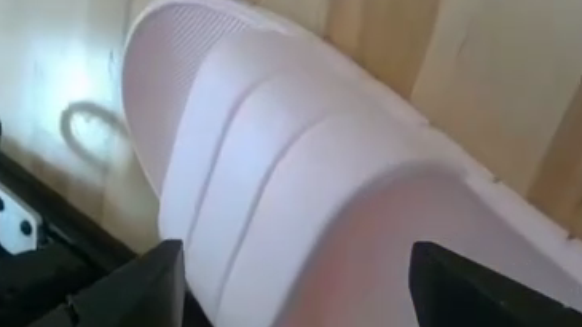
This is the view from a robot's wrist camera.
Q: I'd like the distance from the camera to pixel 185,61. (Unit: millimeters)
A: The depth of pixel 185,61 is 204 mm.
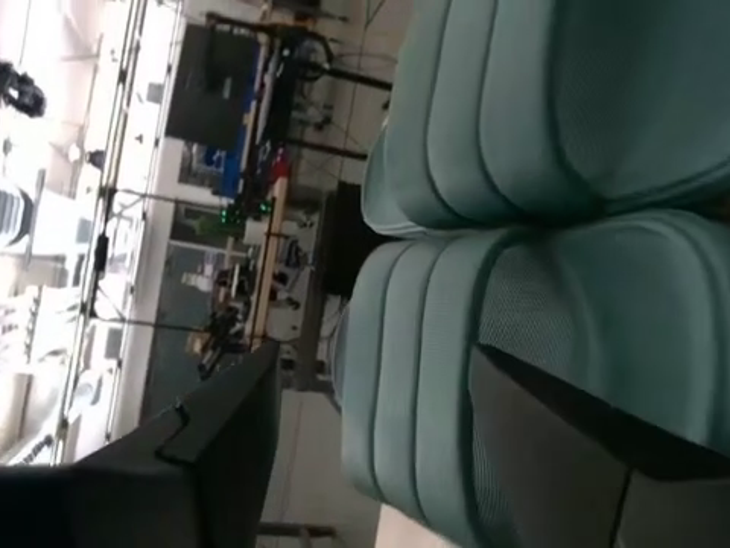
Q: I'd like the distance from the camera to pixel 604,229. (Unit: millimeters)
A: The depth of pixel 604,229 is 127 mm.
